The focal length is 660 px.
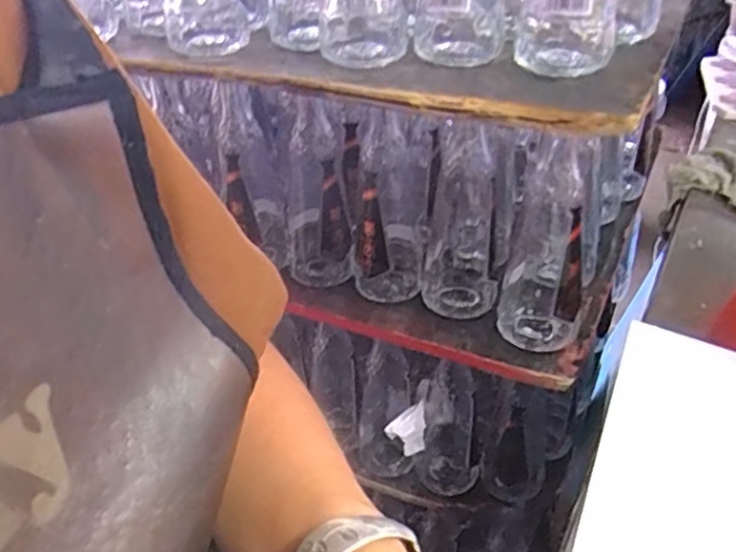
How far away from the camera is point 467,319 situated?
1.954 ft

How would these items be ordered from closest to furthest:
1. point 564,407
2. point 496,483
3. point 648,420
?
1. point 648,420
2. point 496,483
3. point 564,407

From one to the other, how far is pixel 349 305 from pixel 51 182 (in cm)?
44.6

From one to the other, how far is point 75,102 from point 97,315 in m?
0.065

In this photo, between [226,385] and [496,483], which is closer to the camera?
[226,385]

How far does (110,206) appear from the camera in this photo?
0.208 m

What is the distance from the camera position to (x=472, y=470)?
725 mm

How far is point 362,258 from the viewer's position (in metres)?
0.608

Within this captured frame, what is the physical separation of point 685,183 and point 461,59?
0.358 meters

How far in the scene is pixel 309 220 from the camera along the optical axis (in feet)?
2.083

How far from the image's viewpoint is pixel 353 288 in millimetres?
645

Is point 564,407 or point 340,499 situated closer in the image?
point 340,499

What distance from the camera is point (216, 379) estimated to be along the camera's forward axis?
0.783 feet

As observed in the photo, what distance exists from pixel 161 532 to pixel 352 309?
41.6cm

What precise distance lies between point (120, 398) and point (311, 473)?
88 millimetres

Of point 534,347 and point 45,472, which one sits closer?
point 45,472

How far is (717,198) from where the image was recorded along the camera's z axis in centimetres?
69.4

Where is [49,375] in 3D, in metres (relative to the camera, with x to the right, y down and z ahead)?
(-0.093, 0.029, 0.193)

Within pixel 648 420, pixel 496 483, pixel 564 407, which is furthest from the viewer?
pixel 564 407

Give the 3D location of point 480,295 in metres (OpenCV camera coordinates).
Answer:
(0.103, 0.018, 0.607)

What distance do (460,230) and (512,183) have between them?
0.330 feet

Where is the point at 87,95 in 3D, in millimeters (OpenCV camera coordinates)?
(-81, -52, 189)

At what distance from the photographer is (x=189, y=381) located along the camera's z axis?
9.07 inches
